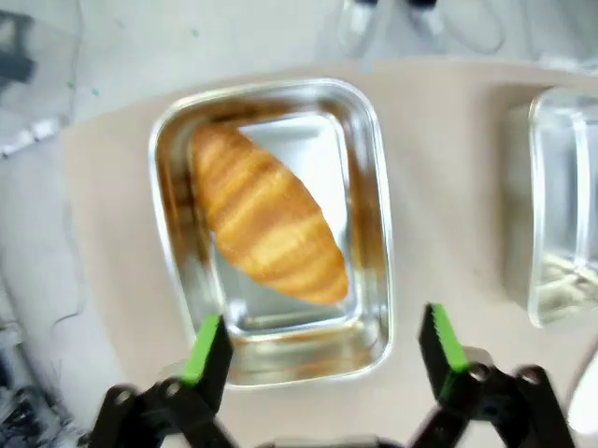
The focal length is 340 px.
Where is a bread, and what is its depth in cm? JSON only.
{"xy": [264, 218], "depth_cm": 19.6}
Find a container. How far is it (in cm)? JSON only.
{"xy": [319, 126], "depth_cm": 22.2}
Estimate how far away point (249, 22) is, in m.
1.007
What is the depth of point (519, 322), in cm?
26.9
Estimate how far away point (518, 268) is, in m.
0.224
